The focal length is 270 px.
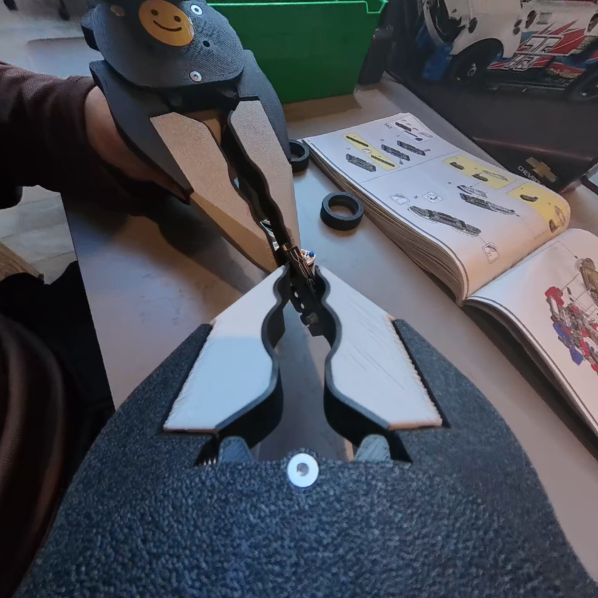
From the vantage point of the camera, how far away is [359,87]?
0.429 meters

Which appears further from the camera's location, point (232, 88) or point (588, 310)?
point (588, 310)

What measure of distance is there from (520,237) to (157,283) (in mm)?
329

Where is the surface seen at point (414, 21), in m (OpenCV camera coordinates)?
(0.171, -0.410, 0.395)

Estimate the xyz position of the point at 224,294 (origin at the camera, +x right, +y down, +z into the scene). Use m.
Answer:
(-0.061, -0.003, 0.223)

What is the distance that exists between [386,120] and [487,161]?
0.489 ft

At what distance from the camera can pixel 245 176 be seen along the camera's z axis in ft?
0.552

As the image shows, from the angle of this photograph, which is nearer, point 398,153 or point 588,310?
point 588,310

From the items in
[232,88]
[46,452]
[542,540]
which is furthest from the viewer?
[46,452]

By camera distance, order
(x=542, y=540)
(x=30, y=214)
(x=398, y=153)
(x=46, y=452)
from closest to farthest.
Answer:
1. (x=542, y=540)
2. (x=46, y=452)
3. (x=398, y=153)
4. (x=30, y=214)

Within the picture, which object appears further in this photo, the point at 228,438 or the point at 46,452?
the point at 46,452

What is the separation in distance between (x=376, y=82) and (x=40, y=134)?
1.516 ft

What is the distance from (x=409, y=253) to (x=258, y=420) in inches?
9.28

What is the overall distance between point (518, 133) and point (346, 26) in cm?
25.1

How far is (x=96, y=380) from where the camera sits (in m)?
0.275

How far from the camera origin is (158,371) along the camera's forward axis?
78 mm

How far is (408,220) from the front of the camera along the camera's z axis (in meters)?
0.250

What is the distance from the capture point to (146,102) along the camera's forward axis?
0.137 meters

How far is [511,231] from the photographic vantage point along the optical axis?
0.820 feet

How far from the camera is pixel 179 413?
66mm

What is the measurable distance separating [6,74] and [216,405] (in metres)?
0.310

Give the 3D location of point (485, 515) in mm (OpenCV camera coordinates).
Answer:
(32, 37, 45)

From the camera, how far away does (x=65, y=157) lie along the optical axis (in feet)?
0.725
